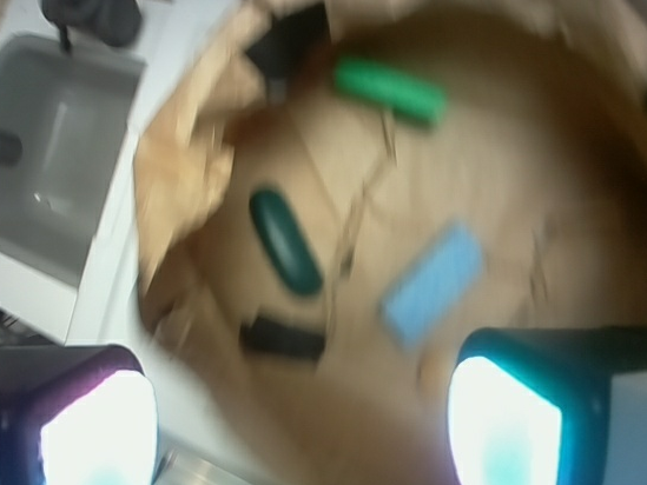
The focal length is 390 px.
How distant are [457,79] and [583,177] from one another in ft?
0.301

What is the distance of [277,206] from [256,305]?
2.50 inches

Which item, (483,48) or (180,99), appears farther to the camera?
(483,48)

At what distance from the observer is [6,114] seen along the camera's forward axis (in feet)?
0.898

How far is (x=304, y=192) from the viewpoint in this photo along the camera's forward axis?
9.54 inches

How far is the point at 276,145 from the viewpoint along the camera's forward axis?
241 mm

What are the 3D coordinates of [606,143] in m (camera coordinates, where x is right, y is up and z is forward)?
(0.161, 0.056, 0.221)

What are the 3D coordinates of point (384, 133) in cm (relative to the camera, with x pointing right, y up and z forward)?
(3.7, 6.6, 23.8)

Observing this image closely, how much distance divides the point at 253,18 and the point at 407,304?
0.171 metres

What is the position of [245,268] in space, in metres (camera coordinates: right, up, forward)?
(-0.048, -0.017, 0.242)

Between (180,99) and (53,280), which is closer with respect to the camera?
(180,99)

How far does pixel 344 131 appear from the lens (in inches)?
9.43

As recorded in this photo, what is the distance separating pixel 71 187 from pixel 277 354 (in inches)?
8.58

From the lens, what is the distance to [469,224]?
234 mm

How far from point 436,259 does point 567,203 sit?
8.2cm

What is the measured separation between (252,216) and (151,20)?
0.162 m

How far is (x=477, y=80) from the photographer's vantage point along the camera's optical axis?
229mm

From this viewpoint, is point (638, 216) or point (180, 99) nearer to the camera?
point (180, 99)

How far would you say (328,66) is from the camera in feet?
0.737

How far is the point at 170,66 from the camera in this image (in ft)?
0.805

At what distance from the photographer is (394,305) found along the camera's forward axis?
0.236m
